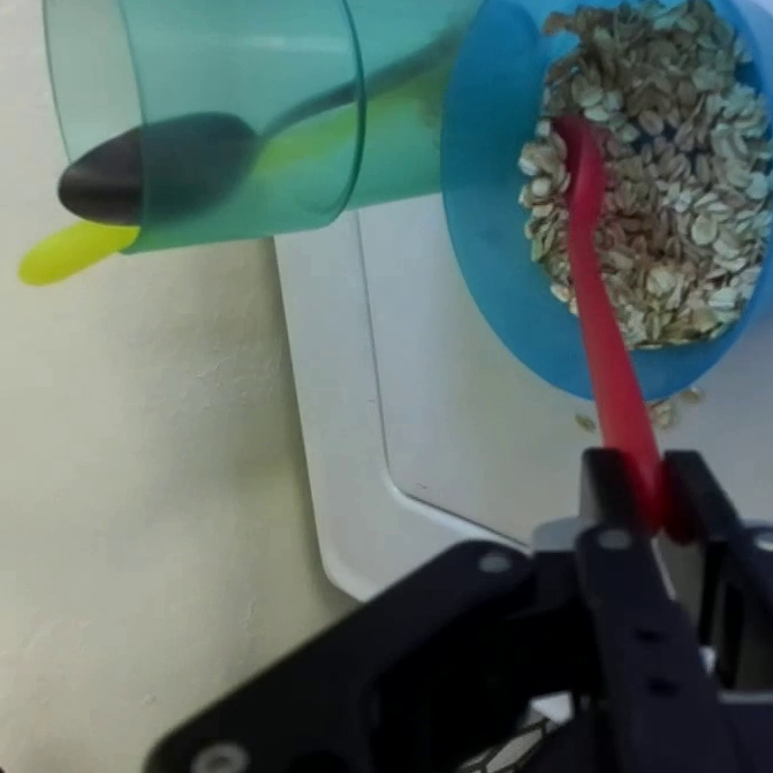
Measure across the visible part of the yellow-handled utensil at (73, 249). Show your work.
Actual size ≈ 3.0 cm
Endpoints: (19, 277), (121, 226)
Apparent size = sqrt((121 - 19)^2 + (277 - 226)^2) = 114 px
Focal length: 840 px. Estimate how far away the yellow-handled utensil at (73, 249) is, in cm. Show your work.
Distance from the camera = focal length * actual size / apparent size = 840 * 3.0 / 114 = 22.1 cm
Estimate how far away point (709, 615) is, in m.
0.14
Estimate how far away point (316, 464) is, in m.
0.50
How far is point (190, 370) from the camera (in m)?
0.53
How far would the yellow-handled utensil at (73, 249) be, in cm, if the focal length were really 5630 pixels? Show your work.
Distance from the camera = focal length * actual size / apparent size = 5630 * 3.0 / 114 = 148.2 cm
